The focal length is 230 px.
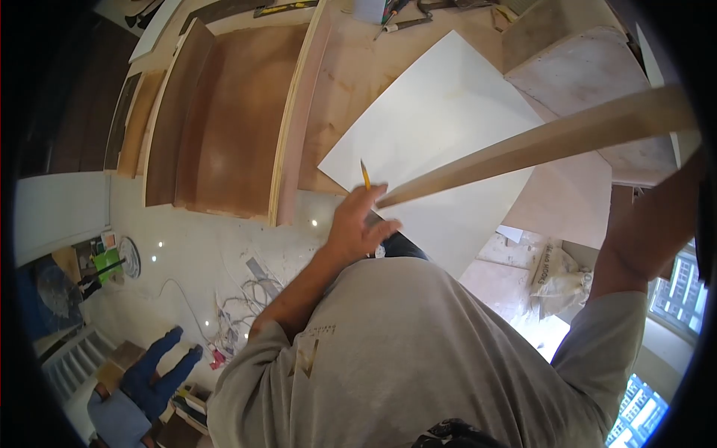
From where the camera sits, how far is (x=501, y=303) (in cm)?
151.6

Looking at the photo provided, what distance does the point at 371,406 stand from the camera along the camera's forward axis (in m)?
0.148

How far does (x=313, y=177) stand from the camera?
571mm

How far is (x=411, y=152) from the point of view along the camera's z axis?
563 mm

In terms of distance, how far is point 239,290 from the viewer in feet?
4.519

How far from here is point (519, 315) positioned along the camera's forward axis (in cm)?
161.8

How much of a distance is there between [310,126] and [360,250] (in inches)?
14.79

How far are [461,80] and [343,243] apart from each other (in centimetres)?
59.9

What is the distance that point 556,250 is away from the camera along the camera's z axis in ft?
4.774

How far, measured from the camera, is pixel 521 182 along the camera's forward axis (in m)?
0.586

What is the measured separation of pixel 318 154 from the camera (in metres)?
0.559

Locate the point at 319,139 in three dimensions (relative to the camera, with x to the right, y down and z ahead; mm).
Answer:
(-115, -235, 551)

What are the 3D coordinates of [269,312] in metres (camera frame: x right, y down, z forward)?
(-0.158, 0.137, 0.341)

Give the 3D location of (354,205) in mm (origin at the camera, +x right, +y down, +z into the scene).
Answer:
(-15, -40, 364)
